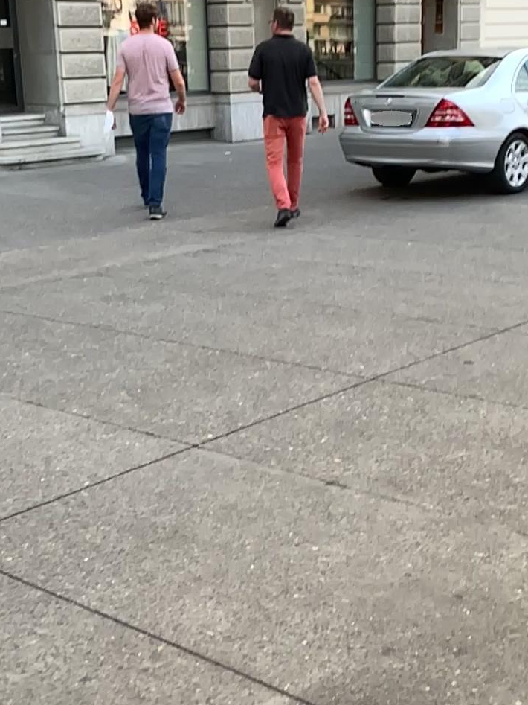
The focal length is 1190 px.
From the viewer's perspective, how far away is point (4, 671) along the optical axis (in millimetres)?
2889

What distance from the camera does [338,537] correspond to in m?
3.61

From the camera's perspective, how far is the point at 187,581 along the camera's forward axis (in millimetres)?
3352

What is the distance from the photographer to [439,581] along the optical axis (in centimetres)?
328

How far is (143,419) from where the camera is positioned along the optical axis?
4777mm
